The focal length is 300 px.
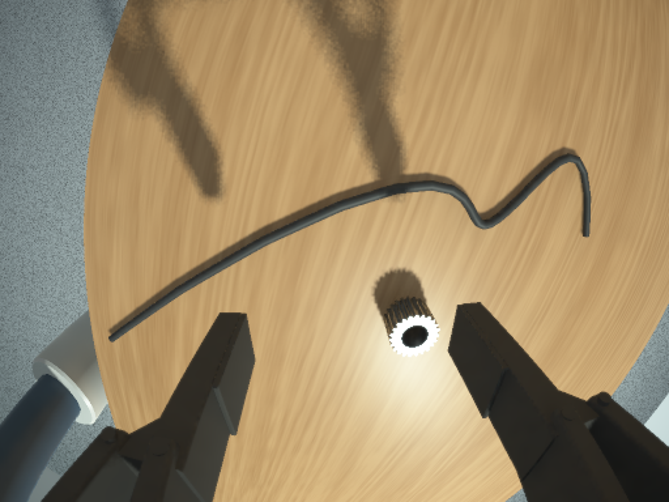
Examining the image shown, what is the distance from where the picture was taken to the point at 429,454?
238 millimetres

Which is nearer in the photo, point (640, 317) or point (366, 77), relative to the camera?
point (366, 77)

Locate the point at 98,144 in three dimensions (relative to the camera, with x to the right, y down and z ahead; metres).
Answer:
(-0.145, -0.065, 0.139)

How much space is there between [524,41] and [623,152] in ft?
0.380

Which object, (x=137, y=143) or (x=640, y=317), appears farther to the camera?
(x=640, y=317)

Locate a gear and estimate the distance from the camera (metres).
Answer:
[414, 335], 0.173 metres

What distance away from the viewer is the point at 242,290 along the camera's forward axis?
17.3 cm

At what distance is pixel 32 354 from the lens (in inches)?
49.10

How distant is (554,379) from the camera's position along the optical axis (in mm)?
212

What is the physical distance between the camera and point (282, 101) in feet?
0.451

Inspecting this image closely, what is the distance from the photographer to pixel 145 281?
170 mm

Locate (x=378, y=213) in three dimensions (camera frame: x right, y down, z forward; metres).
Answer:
(0.023, -0.020, 0.158)

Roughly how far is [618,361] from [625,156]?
0.751ft

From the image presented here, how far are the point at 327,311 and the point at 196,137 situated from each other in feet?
0.405

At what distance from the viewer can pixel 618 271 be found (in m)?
0.176

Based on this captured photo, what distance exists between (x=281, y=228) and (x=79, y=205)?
131.1cm

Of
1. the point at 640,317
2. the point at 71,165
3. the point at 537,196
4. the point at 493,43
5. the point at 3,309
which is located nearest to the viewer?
the point at 493,43

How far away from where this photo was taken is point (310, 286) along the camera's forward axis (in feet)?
0.565
